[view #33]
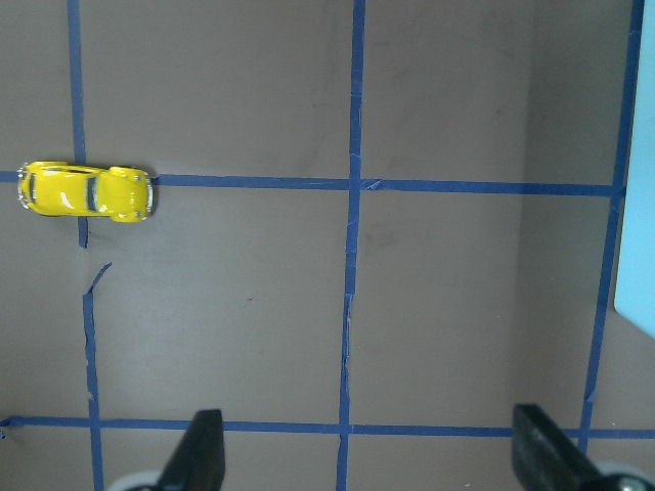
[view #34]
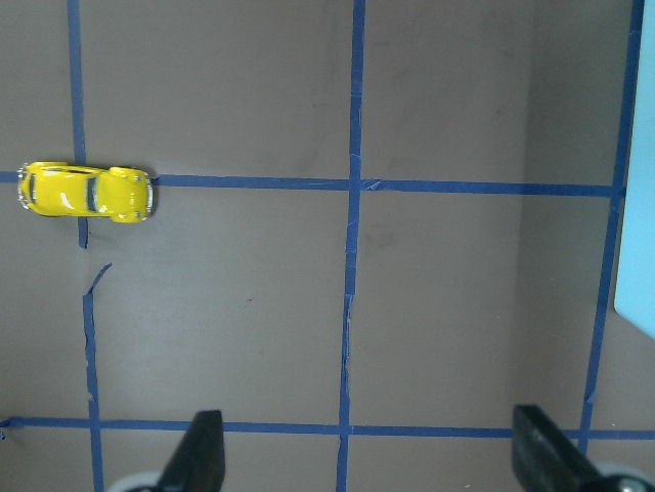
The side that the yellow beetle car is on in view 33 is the left.
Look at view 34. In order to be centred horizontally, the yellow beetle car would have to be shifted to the right.
